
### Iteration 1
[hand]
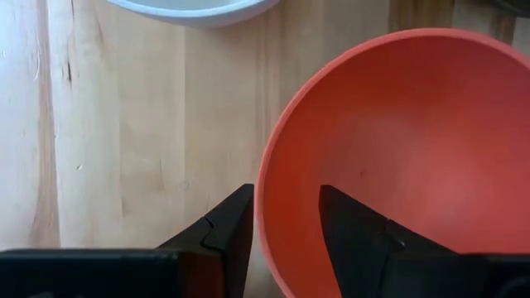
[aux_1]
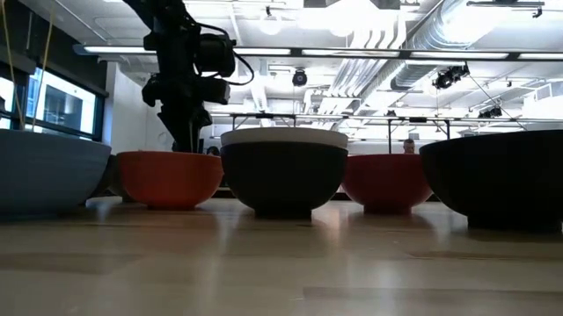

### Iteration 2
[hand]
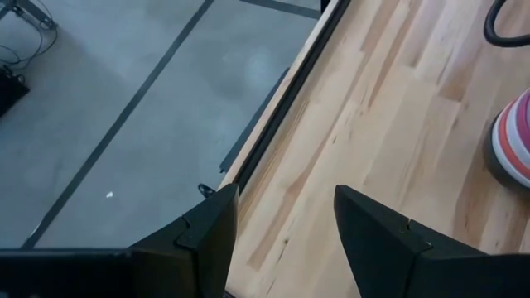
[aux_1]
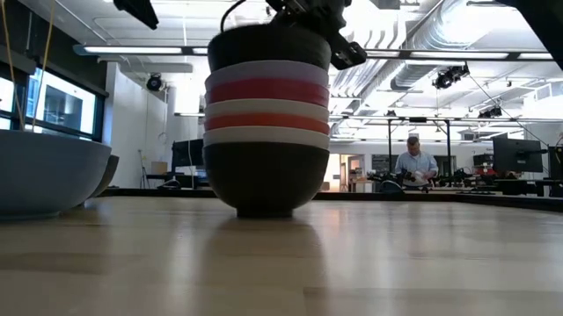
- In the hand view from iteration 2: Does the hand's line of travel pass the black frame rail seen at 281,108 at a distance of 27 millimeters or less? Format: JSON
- {"value": false}
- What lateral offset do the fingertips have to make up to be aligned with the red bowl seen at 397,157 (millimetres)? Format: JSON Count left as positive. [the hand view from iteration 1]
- {"left_mm": -78}
